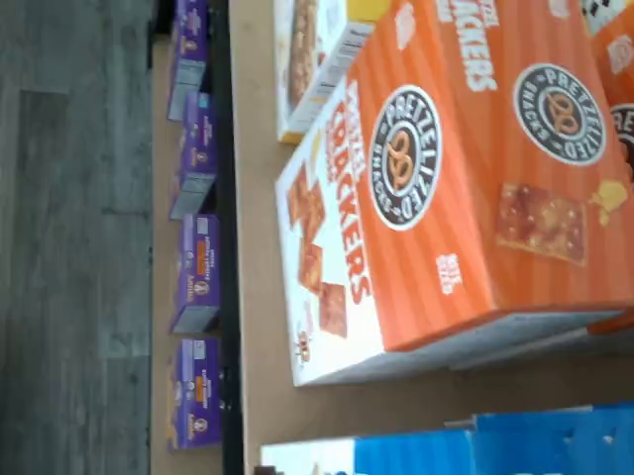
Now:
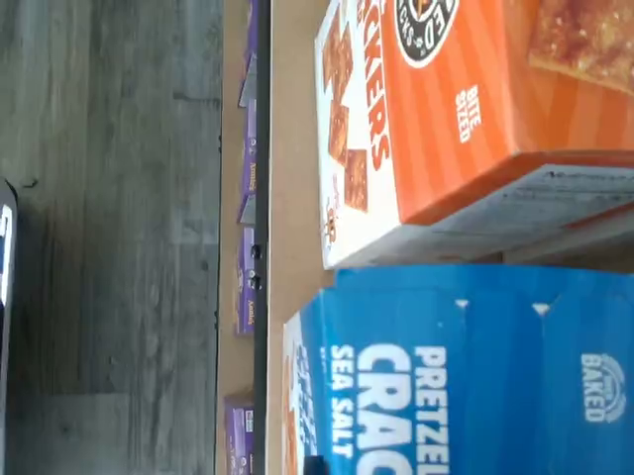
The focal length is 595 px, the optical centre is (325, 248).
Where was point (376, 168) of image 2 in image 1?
[356, 302]
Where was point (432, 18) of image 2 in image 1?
[408, 196]
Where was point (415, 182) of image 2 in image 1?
[400, 319]
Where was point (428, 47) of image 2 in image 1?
[406, 216]
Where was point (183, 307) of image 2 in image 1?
[112, 426]
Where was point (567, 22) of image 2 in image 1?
[519, 211]
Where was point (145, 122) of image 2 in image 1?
[72, 237]
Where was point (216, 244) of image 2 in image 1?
[146, 356]
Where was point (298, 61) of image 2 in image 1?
[262, 200]
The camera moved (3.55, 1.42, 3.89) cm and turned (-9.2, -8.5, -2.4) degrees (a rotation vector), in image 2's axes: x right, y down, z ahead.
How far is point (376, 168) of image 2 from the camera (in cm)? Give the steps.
In image 1: (356, 302)
Lens distortion: small
Without the rotation = (356, 302) rotated by (9.2, 8.5, 2.4) degrees = (446, 209)
Parallax in x = 446 − 376 = 70 px
Pixels from centre = 446 − 325 = 121 px
Depth = (focal length × move right − pixels from centre × move ahead) ÷ parallax = (595 × 3.55 − 121 × 3.89) ÷ 70 = (2112.25 − 470.69) ÷ 70 = 1641.56 ÷ 70 = 23.5 cm
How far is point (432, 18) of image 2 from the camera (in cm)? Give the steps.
In image 1: (408, 196)
Lens distortion: small
Without the rotation = (408, 196) rotated by (9.2, 8.5, 2.4) degrees = (509, 100)
Parallax in y = 100 − 18 = 82 px
Pixels from centre = 100 − 248 = -148 px
Depth = (focal length × move down − pixels from centre × move ahead) ÷ parallax = (595 × 1.42 − (-148) × 3.89) ÷ 82 = (844.9 − (-575.72)) ÷ 82 = 1420.62 ÷ 82 = 17.3 cm
